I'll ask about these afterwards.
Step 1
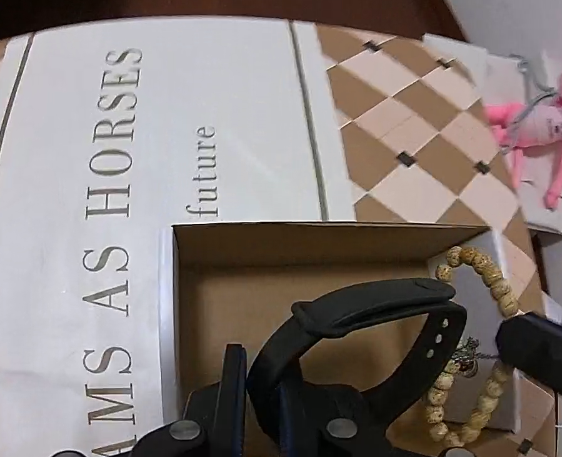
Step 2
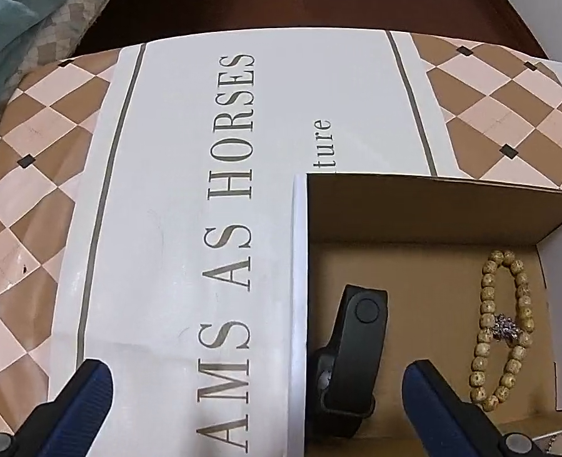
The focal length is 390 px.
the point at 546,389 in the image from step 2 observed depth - 18cm
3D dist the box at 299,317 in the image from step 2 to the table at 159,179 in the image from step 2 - 15cm
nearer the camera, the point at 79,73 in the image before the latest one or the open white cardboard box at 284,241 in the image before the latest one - The open white cardboard box at 284,241 in the image before the latest one
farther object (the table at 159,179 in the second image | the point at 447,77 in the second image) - The point at 447,77 in the second image
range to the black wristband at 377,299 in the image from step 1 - 11cm
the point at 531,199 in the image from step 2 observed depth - 17cm
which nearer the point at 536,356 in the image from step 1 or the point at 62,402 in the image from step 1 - The point at 536,356 in the image from step 1
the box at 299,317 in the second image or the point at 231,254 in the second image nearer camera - The box at 299,317 in the second image
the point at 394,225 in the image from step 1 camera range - 18cm
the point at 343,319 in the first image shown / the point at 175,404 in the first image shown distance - 8cm
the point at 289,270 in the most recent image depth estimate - 22cm
